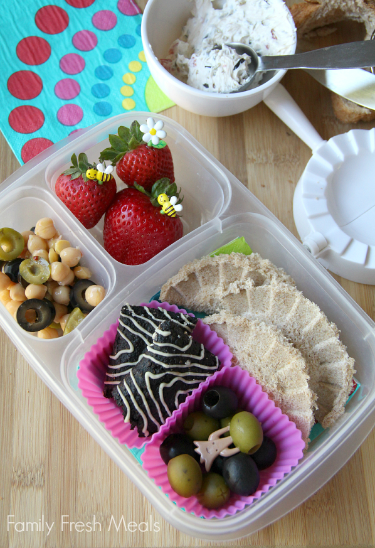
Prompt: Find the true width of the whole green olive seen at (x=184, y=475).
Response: 0.019 m.

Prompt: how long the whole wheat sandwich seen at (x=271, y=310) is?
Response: 0.102 m.

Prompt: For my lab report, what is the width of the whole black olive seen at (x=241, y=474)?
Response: 0.019 m.

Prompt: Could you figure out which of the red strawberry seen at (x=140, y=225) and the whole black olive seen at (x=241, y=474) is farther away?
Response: The red strawberry.

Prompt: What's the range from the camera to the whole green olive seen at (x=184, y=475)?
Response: 0.254 m.

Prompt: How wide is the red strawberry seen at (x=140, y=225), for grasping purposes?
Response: 0.039 m.

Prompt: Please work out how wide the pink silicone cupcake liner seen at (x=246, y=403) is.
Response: 0.070 m.

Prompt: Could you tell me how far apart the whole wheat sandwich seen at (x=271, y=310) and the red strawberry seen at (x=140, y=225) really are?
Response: 0.084 m.

